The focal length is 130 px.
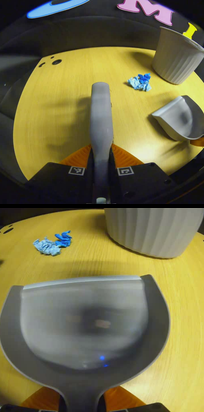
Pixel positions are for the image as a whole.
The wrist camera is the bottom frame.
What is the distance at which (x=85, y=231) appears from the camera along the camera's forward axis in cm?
27.4

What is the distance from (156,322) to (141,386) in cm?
9.5

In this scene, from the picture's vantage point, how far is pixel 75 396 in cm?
8.5

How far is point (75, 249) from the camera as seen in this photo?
0.241 m

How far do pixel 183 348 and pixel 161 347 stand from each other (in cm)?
7.9

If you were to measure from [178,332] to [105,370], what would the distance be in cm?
12.4

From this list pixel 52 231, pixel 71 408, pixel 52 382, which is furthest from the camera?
pixel 52 231

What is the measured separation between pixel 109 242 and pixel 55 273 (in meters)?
0.142

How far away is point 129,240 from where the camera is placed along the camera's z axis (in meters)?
0.205

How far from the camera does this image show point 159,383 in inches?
5.33

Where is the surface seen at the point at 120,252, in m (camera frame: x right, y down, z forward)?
(0.041, -0.130, 0.233)

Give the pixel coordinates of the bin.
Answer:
(150, 214)

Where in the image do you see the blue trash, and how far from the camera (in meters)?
[53, 244], 0.220 meters

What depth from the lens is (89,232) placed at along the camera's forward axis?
0.884 ft

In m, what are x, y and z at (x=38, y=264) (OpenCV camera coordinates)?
(-0.125, -0.110, 0.227)

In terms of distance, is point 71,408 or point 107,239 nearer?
point 71,408

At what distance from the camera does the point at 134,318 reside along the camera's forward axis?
0.529 feet

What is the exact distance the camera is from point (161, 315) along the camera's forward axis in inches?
5.52

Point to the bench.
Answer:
(203, 307)

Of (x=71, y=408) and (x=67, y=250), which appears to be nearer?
(x=71, y=408)

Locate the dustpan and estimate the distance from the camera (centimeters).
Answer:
(82,322), 15.9 centimeters
